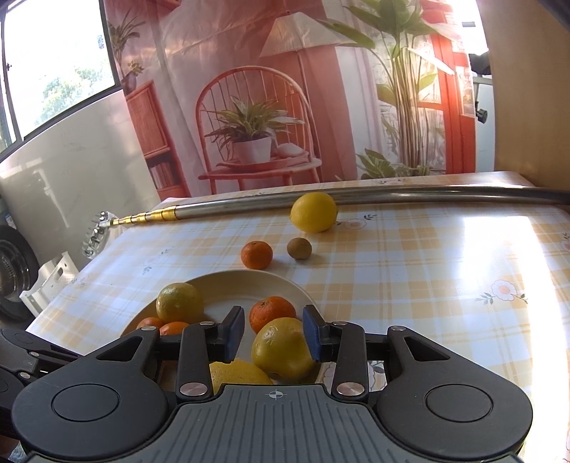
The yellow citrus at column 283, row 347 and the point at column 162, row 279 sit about 24.6 cm from each other.
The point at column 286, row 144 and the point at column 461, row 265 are 67.7 cm apart.
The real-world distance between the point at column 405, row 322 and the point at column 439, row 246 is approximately 12.3 cm.
